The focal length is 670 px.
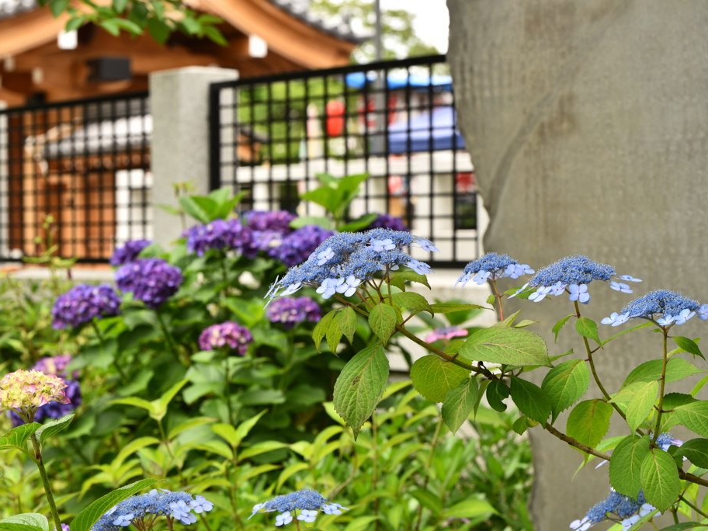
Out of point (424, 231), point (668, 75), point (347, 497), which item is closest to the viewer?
point (668, 75)

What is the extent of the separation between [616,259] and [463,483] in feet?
3.96

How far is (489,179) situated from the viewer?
2.31m

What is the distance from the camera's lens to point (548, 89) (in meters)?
2.18

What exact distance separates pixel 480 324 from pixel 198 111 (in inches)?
115

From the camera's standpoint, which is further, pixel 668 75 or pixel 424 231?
pixel 424 231

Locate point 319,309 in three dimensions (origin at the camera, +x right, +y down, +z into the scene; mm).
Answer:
(-137, 174, 2674)

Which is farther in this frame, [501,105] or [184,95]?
[184,95]

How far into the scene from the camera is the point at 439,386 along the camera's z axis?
43.0 inches

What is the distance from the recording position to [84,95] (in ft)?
33.0

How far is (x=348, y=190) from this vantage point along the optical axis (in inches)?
117

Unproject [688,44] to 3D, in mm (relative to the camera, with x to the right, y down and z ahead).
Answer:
(985, -651, 1984)

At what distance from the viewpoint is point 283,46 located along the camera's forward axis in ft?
30.1

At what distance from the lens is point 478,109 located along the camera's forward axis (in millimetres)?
2294

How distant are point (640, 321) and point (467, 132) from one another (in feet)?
2.87

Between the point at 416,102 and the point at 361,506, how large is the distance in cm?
1814

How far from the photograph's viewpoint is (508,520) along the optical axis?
2374 mm

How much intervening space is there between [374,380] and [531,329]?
1331 millimetres

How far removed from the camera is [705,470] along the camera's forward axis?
1.13 m

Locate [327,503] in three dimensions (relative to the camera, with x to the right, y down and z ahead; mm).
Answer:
(-45, 411, 1164)

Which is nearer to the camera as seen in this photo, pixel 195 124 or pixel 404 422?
pixel 404 422

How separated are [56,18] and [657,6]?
279cm

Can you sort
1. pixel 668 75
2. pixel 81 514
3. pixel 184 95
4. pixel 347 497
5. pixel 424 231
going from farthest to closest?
pixel 424 231
pixel 184 95
pixel 347 497
pixel 668 75
pixel 81 514
